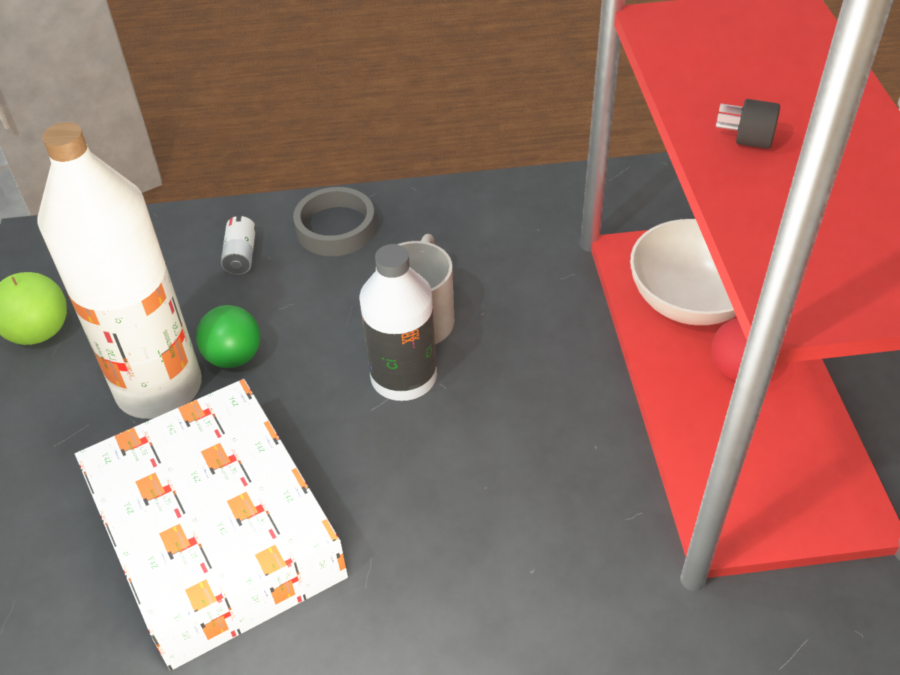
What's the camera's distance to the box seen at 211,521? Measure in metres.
0.851 meters
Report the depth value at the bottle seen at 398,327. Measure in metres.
0.931 meters
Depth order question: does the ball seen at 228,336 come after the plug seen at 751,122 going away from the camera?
yes
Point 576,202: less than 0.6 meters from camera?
no
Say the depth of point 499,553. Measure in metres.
0.895 meters
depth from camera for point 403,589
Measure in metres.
0.875 meters
